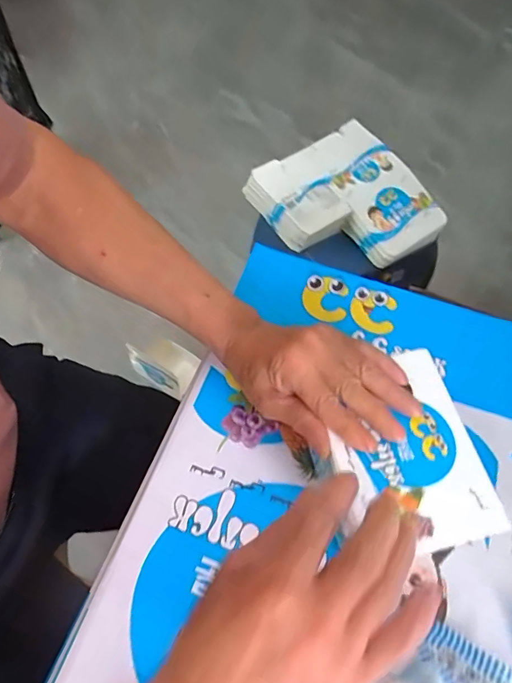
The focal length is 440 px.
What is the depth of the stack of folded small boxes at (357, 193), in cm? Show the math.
Edges: (296, 152), (393, 264)
Physical span ≈ 25.3 cm
Apparent span = √((393 − 296)² + (264 − 152)²) = 148 px
Distance = focal length × physical span / apparent span = 440 × 25.3 / 148 = 75.2 cm
